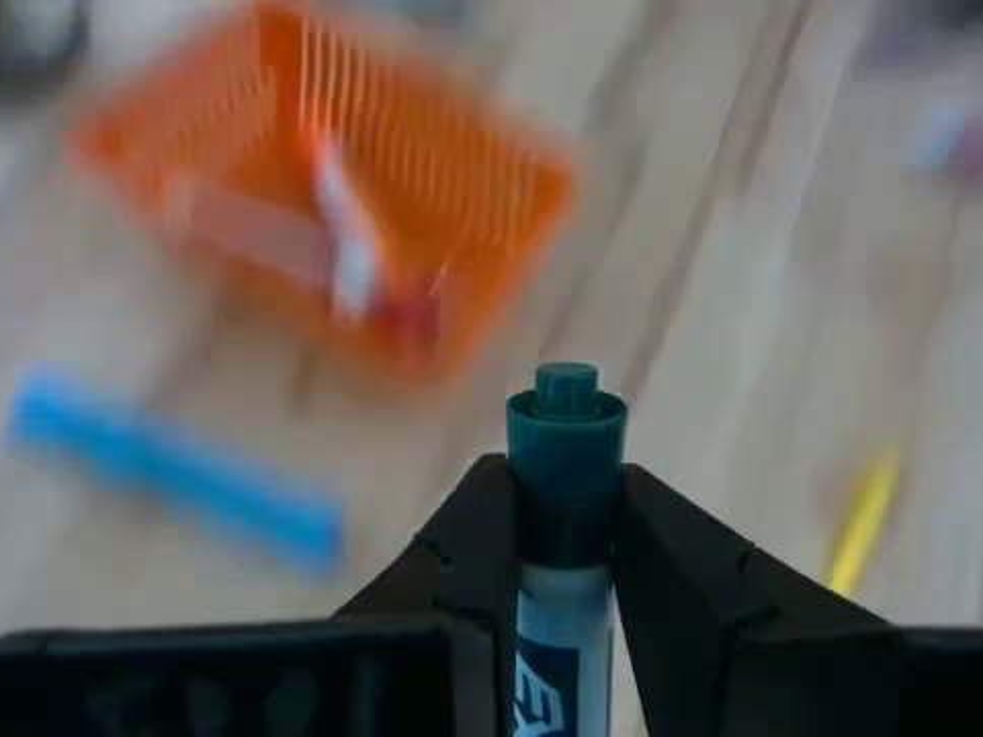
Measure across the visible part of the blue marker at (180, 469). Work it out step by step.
True size ≈ 11.6 cm
Edges: (17, 397), (341, 542)
Size in pixels = sqrt((341 - 17)^2 + (542 - 397)^2) = 355 px
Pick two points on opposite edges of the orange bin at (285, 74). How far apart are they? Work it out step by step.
True size ≈ 15.0 cm
Edges: (161, 62), (509, 296)
Size in pixels = sqrt((509 - 161)^2 + (296 - 62)^2) = 419 px
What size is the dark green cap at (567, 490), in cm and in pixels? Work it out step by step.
True size ≈ 2.8 cm
Edges: (567, 363), (567, 566)
Size in pixels = 566 - 363 = 203 px
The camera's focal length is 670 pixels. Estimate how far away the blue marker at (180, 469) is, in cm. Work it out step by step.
Depth = focal length * true size / size in pixels = 670 * 11.6 / 355 = 21.9 cm
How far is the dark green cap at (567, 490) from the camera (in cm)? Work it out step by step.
Depth = focal length * true size / size in pixels = 670 * 2.8 / 203 = 9.2 cm
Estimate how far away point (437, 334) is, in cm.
25.4
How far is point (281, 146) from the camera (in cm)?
29.3
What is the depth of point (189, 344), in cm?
25.3
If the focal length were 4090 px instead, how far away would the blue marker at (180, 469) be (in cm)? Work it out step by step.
Depth = focal length * true size / size in pixels = 4090 * 11.6 / 355 = 133.6 cm
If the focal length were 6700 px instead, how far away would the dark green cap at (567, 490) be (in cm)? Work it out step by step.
Depth = focal length * true size / size in pixels = 6700 * 2.8 / 203 = 92.4 cm
